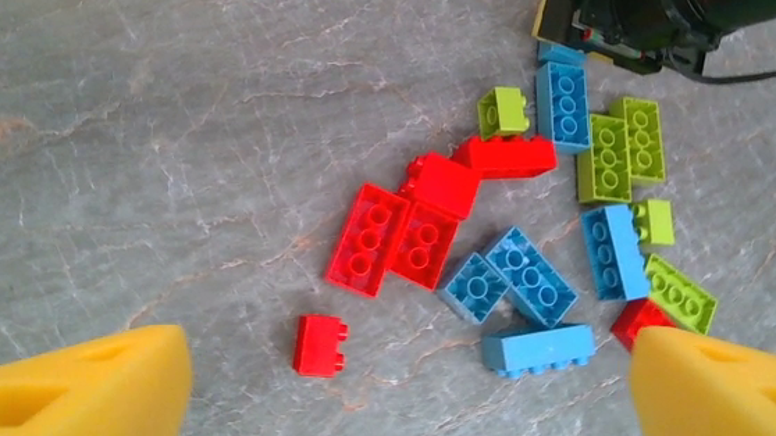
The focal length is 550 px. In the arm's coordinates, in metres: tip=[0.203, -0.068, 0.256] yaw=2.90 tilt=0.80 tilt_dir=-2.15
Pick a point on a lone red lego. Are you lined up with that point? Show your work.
Lone red lego: pixel (319, 345)
Where the gripper would land if lowered straight down: (274, 325)
Gap right in the image ≈ 0.021 m
Gap up in the image ≈ -0.010 m
Image right, in the arm's axes = (cos(yaw), sin(yaw)) = (cos(2.90), sin(2.90)) = (-0.971, 0.239)
Image up, in the arm's axes = (-sin(yaw), cos(yaw)) = (-0.239, -0.971)
Move = gap right × image right + gap up × image up = 0.021 × (-0.971, 0.239) + (-0.010) × (-0.239, -0.971) = (-0.018, 0.015) m
New position = tip + move = (0.203, -0.068) + (-0.018, 0.015) = (0.185, -0.053) m
Length of the move = √((-0.018)² + 0.015²) = 0.023 m
Lined up (within 0.02 m)? 0.023 ≥ 0.02, so no
